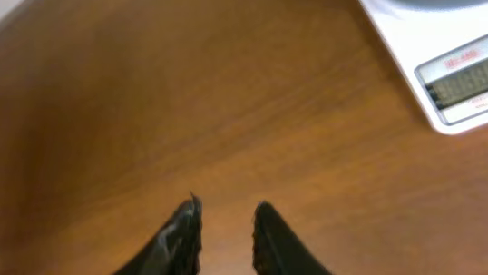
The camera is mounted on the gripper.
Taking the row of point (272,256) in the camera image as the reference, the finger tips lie above it.
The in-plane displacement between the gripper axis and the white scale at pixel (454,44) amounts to 18.4 centimeters right and 1.6 centimeters up.
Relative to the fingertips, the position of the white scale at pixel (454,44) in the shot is higher.
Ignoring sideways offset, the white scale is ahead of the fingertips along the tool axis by 17.1 centimeters.
